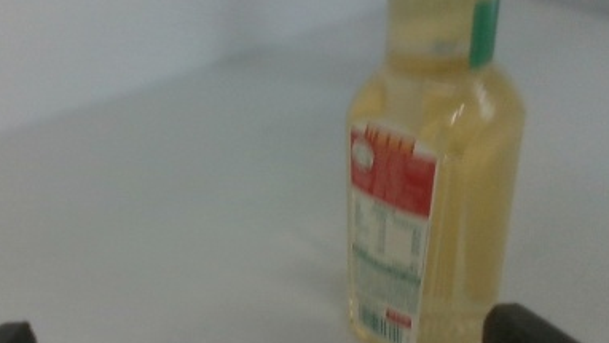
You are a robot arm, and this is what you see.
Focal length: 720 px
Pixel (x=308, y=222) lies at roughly 17.8 inches from the camera.
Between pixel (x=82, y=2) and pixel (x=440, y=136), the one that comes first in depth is pixel (x=440, y=136).
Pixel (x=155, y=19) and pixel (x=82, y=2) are 2.8 inches apart.
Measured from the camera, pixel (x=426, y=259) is 11.7 inches away.
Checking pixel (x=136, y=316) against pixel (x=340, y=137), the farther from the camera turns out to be pixel (x=340, y=137).
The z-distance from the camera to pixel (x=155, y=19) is 24.7 inches.
